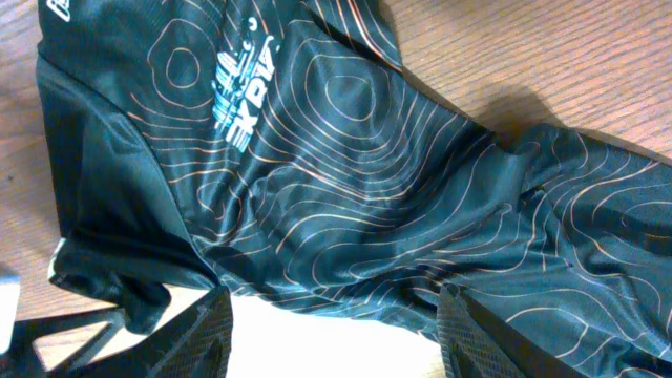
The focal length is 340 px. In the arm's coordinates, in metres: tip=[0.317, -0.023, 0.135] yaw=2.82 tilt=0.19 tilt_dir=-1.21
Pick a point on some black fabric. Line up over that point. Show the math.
Black fabric: pixel (280, 180)
Where the gripper would land: (360, 180)
Error right in the image ≈ -0.056 m
Error up in the image ≈ -0.002 m
Image right, in the arm's axes = (cos(yaw), sin(yaw)) = (cos(2.82), sin(2.82)) = (-0.949, 0.316)
Image up, in the arm's axes = (-sin(yaw), cos(yaw)) = (-0.316, -0.949)
Move = error right · image right + error up · image up = -0.056 · (-0.949, 0.316) + (-0.002) · (-0.316, -0.949) = (0.054, -0.016) m
Target = tip + move = (0.317, -0.023) + (0.054, -0.016) = (0.371, -0.039) m
Length of the move = √(0.054² + (-0.016)²) = 0.056 m
Lined up before moving (within 0.02 m)? 0.056 ≥ 0.02, so no
